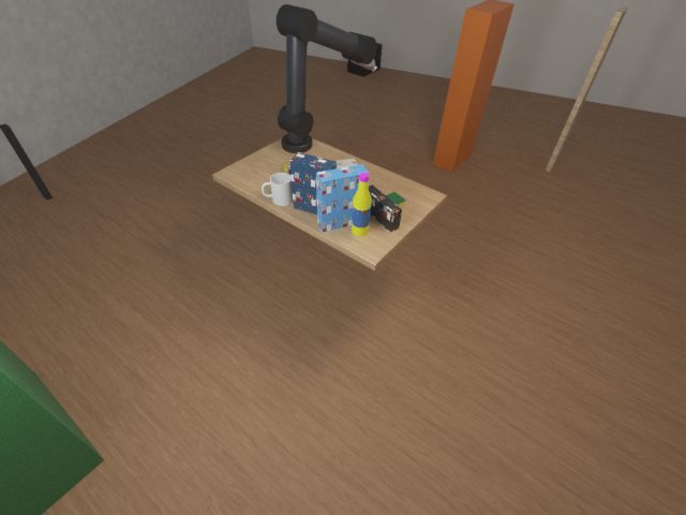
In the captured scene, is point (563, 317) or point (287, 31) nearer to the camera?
point (287, 31)

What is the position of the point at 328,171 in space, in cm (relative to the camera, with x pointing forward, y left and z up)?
(127.3, 4.7, 28.1)

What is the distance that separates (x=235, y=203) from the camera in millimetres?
2479

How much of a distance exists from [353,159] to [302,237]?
2.310ft

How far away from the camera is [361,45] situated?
1.628 meters

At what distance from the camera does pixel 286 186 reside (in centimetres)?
142.8

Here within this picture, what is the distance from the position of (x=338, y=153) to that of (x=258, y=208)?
2.841ft

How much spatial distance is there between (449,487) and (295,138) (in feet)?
4.895

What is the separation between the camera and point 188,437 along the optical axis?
1460 millimetres

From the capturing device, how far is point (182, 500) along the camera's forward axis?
51.76 inches

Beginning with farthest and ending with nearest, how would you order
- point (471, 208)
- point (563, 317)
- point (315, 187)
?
1. point (471, 208)
2. point (563, 317)
3. point (315, 187)

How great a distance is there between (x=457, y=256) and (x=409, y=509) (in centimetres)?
128.0

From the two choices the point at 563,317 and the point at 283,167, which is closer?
the point at 283,167

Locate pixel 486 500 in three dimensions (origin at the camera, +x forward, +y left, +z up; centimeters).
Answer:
(133.6, -48.8, -82.8)

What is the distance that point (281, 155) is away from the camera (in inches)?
68.58

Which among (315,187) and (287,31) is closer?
(315,187)

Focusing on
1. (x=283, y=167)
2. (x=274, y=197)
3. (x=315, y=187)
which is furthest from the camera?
(x=283, y=167)

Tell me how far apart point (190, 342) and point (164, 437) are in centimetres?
40.9

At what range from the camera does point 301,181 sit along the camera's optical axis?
1369mm

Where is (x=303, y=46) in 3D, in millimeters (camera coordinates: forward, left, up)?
(1504, 150, 809)

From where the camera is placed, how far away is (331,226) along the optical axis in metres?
1.377

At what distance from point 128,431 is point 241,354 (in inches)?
19.44

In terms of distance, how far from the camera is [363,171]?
1.279 m
